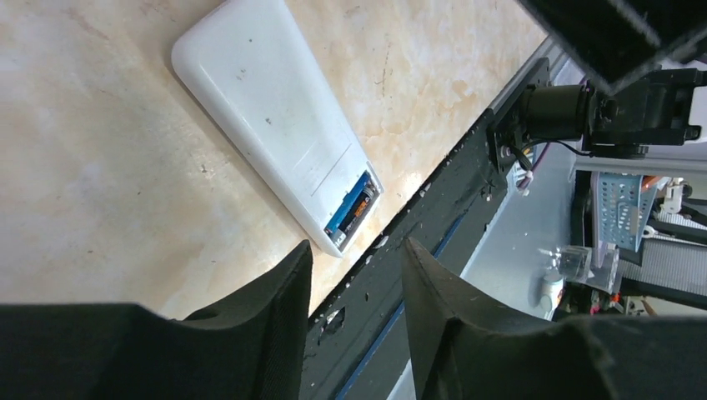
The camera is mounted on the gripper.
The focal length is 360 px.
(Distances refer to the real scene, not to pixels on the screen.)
Please determine how far apart point (466, 207) and point (647, 205) are. Round it. Tell me briefly.
approx 65 cm

Which is nearer to the camera, would you say: point (647, 205) or point (81, 17)? Tell me briefly.
The nearer one is point (81, 17).

What depth does the camera see point (368, 271) at? Round it. Tell me briefly.
Close to 25 cm.

Estimate how far from the lens point (466, 207) is. Round it. Tell me briefly.
35 cm, roughly.

Please determine how far apart point (25, 268) and point (555, 22) are. Round it. Tell me briefly.
They're about 20 cm apart.

